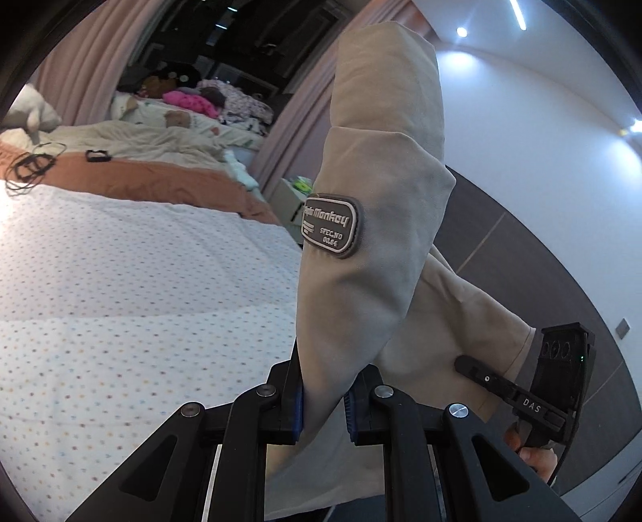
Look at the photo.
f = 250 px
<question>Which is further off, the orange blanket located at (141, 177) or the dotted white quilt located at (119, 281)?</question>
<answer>the orange blanket</answer>
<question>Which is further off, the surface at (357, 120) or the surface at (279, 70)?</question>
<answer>the surface at (279, 70)</answer>
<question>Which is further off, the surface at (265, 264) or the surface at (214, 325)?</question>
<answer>the surface at (265, 264)</answer>
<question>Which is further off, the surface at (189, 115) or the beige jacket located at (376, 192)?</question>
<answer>the surface at (189, 115)</answer>
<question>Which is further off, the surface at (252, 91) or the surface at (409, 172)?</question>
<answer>the surface at (252, 91)</answer>
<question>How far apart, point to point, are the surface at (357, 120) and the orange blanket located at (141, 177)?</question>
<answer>0.869 m</answer>
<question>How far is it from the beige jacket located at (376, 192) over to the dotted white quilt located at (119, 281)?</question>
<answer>0.580 m</answer>
